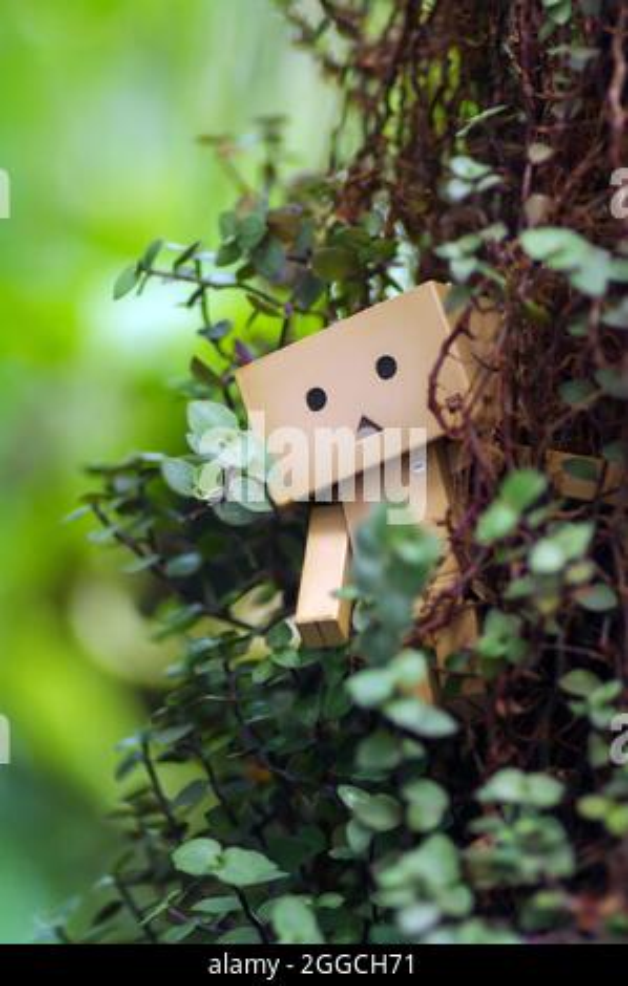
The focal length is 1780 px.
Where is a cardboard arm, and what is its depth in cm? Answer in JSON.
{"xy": [324, 580], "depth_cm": 34.6}
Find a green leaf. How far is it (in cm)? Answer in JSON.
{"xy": [521, 789], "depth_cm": 28.9}
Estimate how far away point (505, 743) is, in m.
0.326
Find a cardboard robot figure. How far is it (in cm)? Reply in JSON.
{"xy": [366, 412], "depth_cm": 34.9}
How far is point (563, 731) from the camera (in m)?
0.330
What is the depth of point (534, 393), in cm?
34.0
